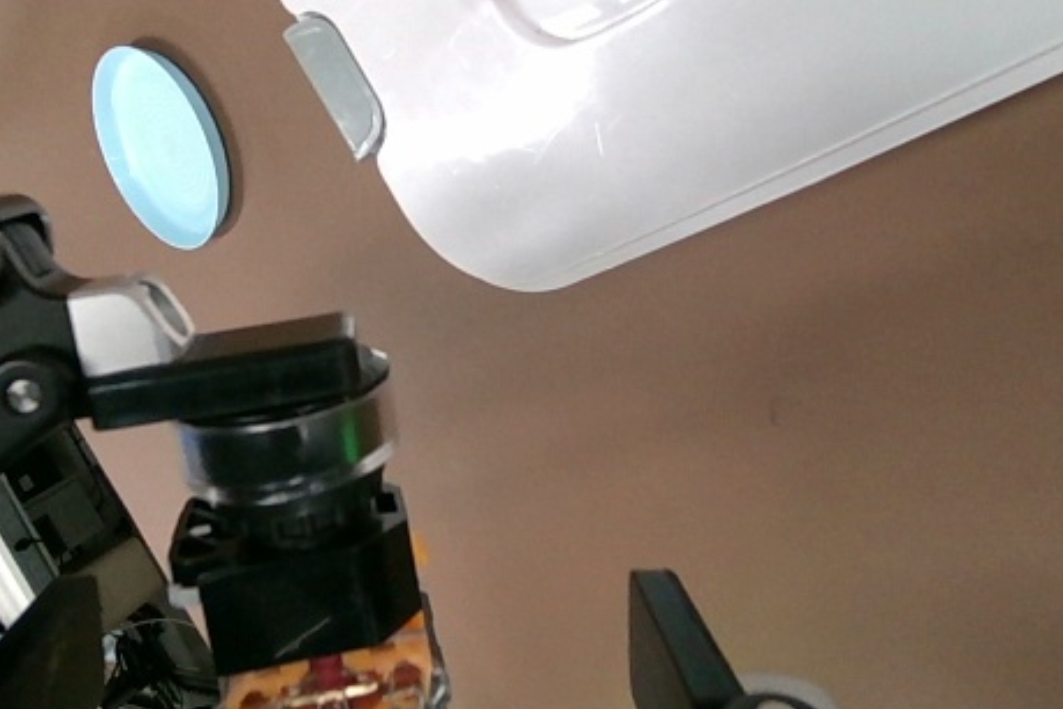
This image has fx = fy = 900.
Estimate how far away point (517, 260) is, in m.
0.355
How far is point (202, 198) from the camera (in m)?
0.780
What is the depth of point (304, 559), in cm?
13.4
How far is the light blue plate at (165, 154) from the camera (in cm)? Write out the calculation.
Physical size ≈ 18.3 cm
Opposite edges: (113, 47), (208, 238)
Apparent size = √((208 - 113)² + (238 - 47)²) = 213 px
Depth = focal length · physical size / apparent size = 900 · 18.3 / 213 = 77.3 cm
